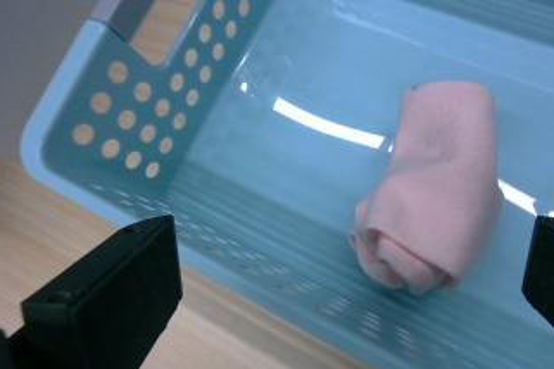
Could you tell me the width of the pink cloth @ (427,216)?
4.7 cm

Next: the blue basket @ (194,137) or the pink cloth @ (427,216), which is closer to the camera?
the pink cloth

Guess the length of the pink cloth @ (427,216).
8.9 cm

